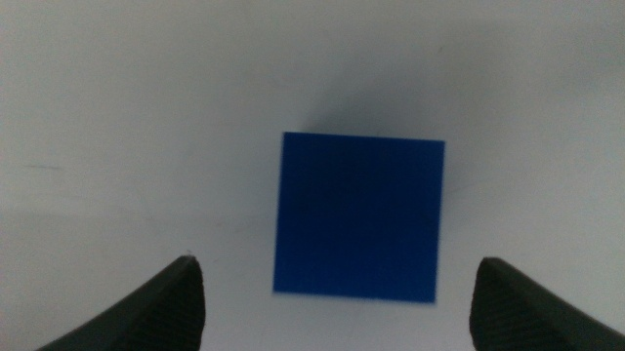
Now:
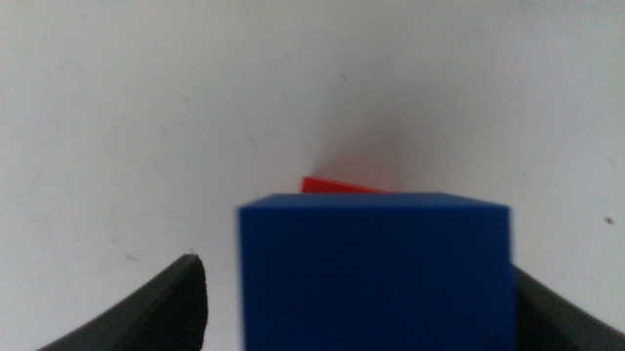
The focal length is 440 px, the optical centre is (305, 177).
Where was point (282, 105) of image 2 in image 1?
out of view
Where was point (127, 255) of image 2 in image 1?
out of view
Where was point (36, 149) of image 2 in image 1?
out of view
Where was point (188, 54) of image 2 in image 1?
out of view
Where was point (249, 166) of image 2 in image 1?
out of view
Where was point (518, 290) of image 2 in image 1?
on the gripper
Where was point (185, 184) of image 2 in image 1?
out of view
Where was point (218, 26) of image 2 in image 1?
out of view
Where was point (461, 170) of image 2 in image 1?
out of view
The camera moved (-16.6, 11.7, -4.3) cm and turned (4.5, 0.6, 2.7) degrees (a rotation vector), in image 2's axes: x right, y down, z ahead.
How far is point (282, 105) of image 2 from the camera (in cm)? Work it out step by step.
In image 1: out of view, so can't triangulate
Depth by eye ≈ 22.5 cm
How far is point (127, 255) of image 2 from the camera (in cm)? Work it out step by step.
In image 1: out of view, so can't triangulate
Depth by eye ≈ 22.5 cm
